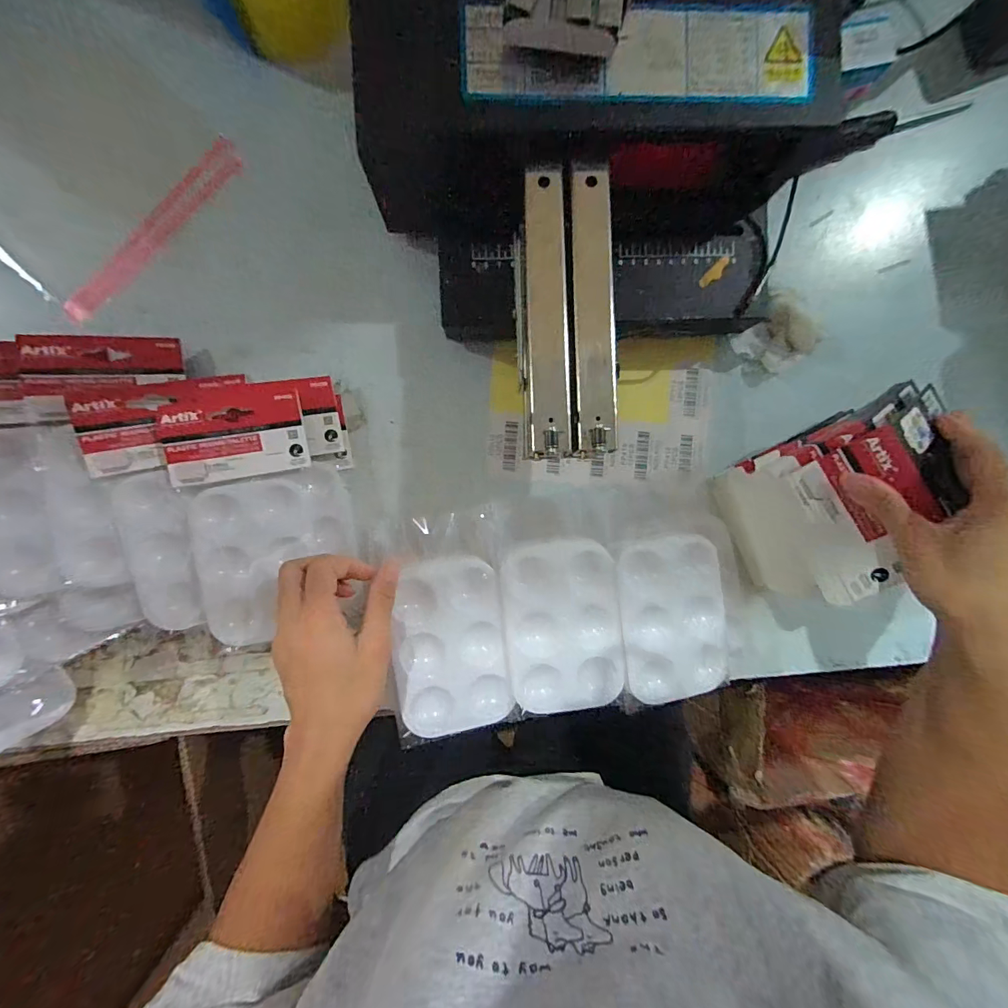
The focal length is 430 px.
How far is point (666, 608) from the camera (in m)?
0.327
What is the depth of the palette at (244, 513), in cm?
34.6
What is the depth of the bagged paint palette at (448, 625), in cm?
32.6
